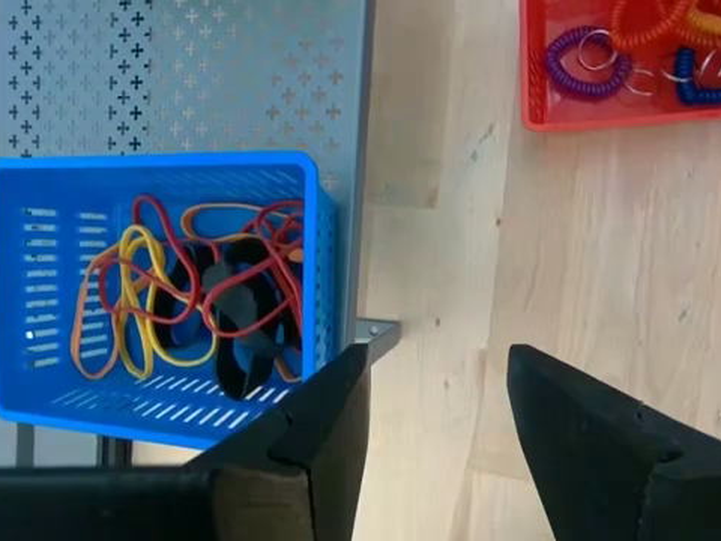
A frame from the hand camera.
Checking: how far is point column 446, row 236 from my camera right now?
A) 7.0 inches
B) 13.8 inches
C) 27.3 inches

B

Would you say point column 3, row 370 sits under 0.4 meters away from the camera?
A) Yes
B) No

A

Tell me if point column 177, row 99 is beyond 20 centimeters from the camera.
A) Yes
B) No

A

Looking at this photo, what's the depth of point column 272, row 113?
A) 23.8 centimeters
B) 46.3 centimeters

A

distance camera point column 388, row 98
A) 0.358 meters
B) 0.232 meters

A

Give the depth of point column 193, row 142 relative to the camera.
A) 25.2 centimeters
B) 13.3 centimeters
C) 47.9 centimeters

A

